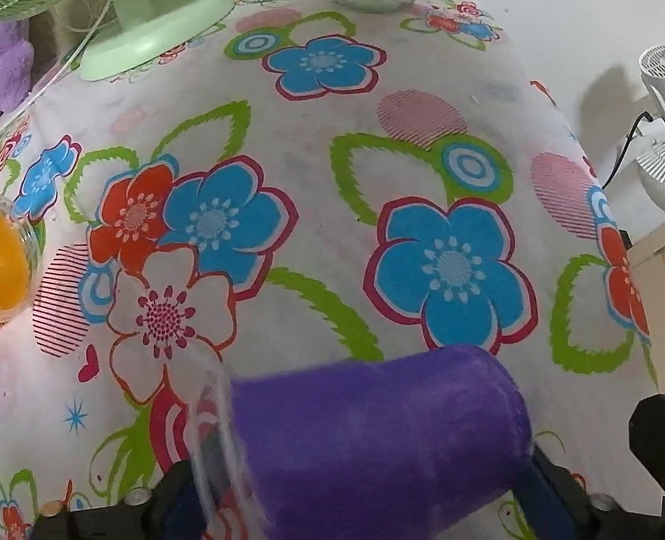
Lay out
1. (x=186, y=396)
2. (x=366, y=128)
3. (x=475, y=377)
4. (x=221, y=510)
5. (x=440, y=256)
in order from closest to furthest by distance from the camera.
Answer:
1. (x=475, y=377)
2. (x=221, y=510)
3. (x=186, y=396)
4. (x=440, y=256)
5. (x=366, y=128)

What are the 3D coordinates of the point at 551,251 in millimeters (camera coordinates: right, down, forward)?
(111, -14, 151)

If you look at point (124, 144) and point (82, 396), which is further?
point (124, 144)

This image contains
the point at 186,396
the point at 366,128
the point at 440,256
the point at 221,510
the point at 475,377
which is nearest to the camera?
the point at 475,377

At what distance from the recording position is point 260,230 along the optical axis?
0.507 ft

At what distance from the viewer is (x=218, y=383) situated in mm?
126

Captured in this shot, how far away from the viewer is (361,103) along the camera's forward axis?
0.627 ft

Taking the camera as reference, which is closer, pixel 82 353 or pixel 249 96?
pixel 82 353

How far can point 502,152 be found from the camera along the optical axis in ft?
0.583

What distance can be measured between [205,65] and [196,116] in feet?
0.224

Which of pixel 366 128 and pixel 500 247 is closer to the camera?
pixel 500 247

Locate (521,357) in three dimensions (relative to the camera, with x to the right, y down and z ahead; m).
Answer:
(0.082, 0.036, 0.129)

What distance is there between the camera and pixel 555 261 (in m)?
0.148

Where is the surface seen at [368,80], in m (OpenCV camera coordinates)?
(0.020, -0.126, 0.201)

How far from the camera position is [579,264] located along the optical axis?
148 millimetres

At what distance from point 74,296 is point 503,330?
0.700 feet

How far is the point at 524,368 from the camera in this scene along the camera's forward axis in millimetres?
127

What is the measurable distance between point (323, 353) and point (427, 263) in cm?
6.0

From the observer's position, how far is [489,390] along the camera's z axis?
81mm

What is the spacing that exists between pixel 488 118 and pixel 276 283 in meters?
0.167

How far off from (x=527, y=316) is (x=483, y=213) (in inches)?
2.18

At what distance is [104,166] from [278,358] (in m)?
0.175

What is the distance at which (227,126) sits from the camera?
7.30 inches
